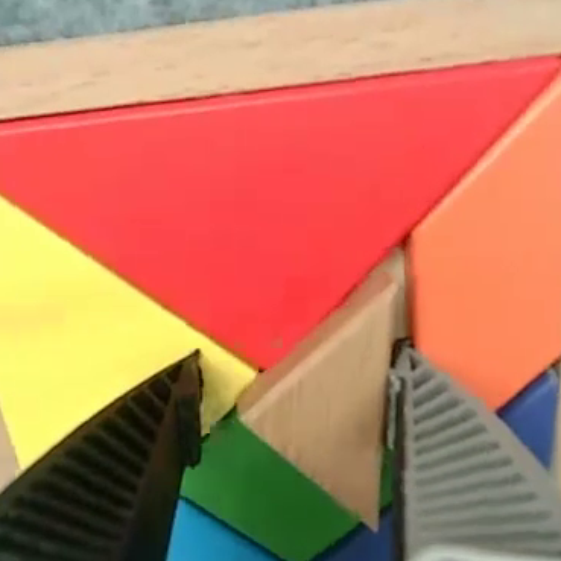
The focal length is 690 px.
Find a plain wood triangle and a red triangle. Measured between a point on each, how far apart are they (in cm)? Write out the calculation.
Plain wood triangle: pixel (316, 408), depth: about 11.3 cm
Red triangle: pixel (245, 207), depth: about 10.3 cm
Offset in the image plane: about 3.4 cm
Depth offset = 11.3 - 10.3 = 1.0 cm
Straight-line distance = sqrt(offset in the image plane^2 + depth offset^2) = sqrt(3.4^2 + 1.0^2) = 3.5 cm
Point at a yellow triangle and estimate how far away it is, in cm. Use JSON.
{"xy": [67, 335], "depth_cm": 11.5}
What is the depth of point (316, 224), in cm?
10.4
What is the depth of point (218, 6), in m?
0.099
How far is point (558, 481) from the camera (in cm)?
12.5
